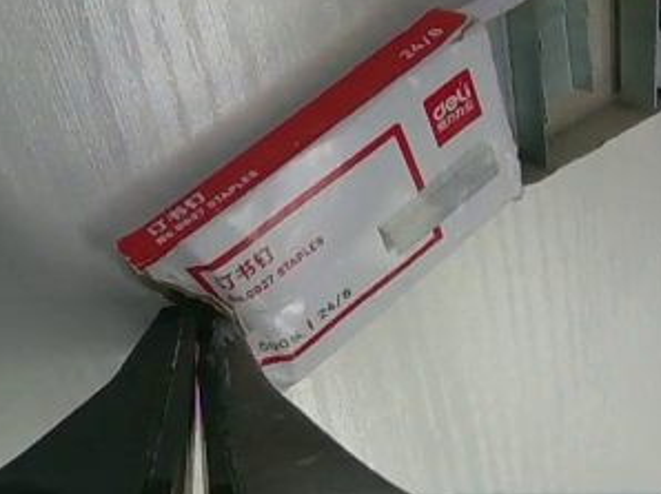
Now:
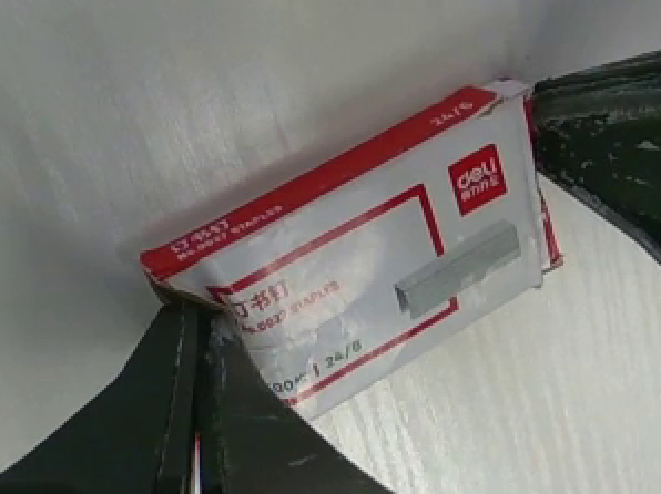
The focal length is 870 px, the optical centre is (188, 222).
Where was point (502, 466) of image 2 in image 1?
[479, 450]
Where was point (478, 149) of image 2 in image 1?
moved
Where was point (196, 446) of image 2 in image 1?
on the gripper
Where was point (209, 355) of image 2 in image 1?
on the gripper
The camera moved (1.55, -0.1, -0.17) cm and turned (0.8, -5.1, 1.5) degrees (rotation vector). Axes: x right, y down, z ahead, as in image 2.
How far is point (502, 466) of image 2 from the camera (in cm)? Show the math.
In image 1: (479, 450)
Lens distortion: small
Without the rotation = (479, 450) rotated by (-0.8, 5.1, -1.5) degrees = (576, 462)
Disparity in x = 576 - 502 = 74 px
Pixels from centre = 576 - 188 = 388 px
Depth = (focal length * move right - pixels from centre * move ahead) / disparity = (870 * 1.55 - 388 * (-0.17)) / 74 = (1348.5 - (-65.96)) / 74 = 1414.46 / 74 = 19.1 cm
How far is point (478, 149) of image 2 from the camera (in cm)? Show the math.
In image 1: it moved, so can't triangulate
Depth: about 14.4 cm
